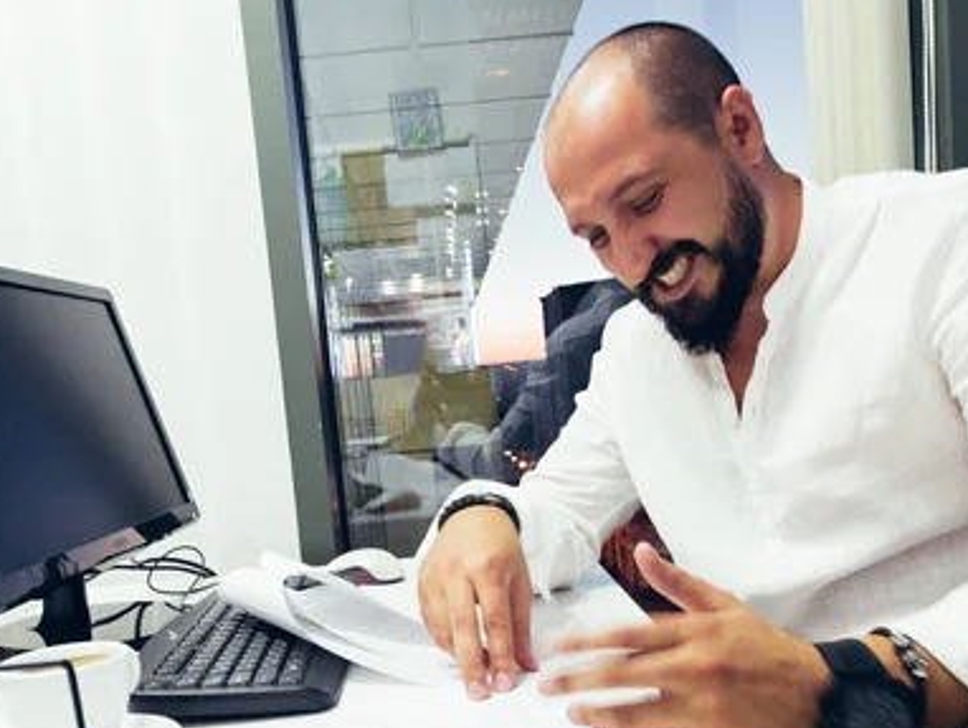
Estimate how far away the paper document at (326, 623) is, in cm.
99.5
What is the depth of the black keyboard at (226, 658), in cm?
87.5
